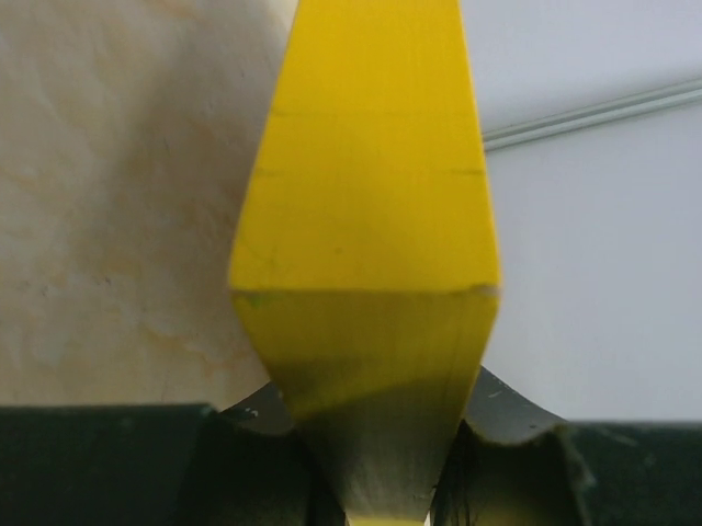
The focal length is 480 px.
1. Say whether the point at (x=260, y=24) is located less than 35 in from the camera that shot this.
Yes
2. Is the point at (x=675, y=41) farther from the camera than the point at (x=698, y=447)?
Yes
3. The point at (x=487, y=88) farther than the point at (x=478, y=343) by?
Roughly 26.6 in
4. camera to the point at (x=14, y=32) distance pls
Roughly 7.8 in
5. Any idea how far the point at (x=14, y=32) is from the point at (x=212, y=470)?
Roughly 8.9 in
